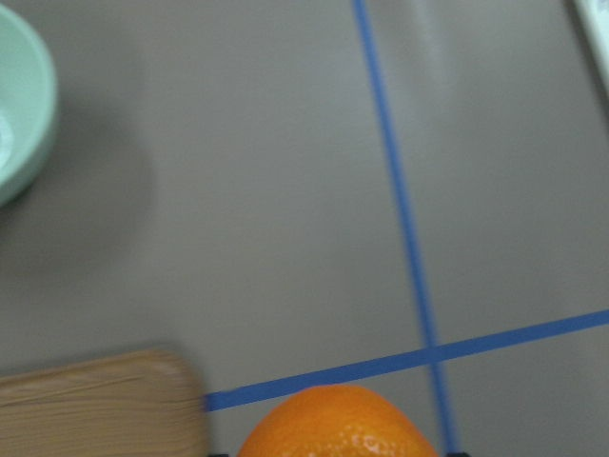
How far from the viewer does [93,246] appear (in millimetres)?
270

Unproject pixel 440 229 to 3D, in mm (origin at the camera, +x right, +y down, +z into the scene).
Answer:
(97, -1, 318)

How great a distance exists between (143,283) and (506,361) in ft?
0.794

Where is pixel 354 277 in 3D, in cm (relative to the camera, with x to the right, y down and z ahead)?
(3.3, 3.1, 29.5)

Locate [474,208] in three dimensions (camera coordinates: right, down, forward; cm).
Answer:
(12.6, -1.7, 33.0)

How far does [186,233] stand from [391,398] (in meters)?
0.165

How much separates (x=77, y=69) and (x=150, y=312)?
176 mm

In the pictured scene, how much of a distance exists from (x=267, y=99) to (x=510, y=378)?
0.256 meters

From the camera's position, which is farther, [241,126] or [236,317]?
[241,126]

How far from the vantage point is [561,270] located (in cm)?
32.7

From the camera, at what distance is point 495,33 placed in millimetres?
387

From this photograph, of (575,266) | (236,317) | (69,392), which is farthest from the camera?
(575,266)

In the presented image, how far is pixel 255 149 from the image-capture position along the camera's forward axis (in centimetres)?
31.0

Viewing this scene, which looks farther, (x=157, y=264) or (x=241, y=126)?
(x=241, y=126)

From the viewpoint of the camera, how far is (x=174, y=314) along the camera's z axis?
0.267 metres

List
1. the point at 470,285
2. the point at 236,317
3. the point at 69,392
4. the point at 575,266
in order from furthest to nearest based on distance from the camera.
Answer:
the point at 575,266 > the point at 470,285 > the point at 236,317 > the point at 69,392

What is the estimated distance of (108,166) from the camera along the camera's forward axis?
0.287 meters

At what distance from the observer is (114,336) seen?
0.257m

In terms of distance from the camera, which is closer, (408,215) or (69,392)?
(69,392)

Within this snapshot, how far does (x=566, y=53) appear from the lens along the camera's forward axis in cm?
39.5

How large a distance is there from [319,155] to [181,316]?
0.145 metres

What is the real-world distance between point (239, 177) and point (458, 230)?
0.161 m

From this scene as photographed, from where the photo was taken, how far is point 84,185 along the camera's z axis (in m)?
0.280
